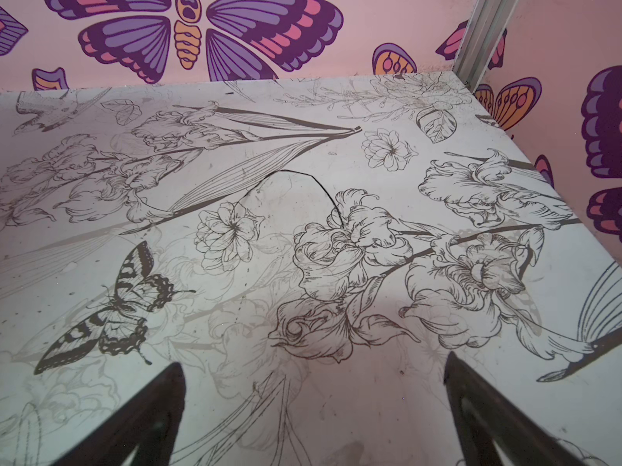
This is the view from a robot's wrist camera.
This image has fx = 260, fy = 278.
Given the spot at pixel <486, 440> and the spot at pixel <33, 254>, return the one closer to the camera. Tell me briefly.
The spot at pixel <486, 440> is closer.
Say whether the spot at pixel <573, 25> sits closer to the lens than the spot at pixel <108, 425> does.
no
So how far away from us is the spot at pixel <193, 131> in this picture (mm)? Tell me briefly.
Estimated at 292 mm.
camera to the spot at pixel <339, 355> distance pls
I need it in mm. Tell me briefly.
Around 162 mm.
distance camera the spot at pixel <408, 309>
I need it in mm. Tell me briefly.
Roughly 177 mm.
